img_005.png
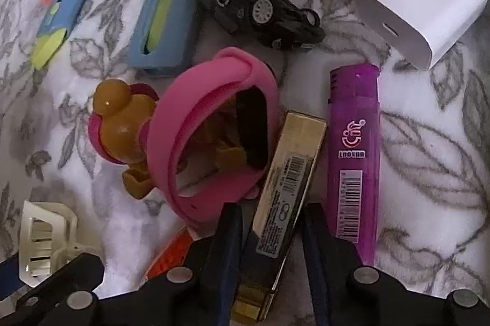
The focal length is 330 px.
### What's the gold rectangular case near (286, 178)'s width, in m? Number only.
0.014

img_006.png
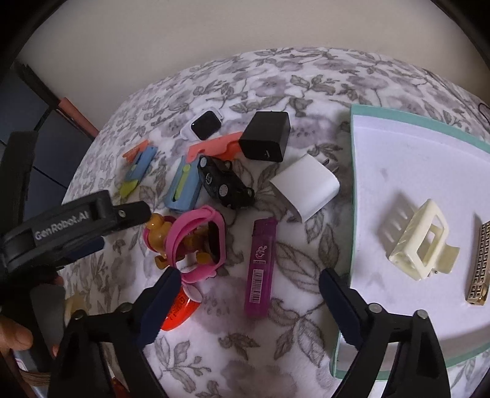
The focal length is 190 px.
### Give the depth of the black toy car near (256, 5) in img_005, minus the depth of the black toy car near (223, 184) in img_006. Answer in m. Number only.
-0.034

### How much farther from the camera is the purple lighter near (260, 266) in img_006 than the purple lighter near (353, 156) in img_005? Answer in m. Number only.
0.024

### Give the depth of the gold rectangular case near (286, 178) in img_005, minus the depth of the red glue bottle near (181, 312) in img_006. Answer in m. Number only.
-0.024

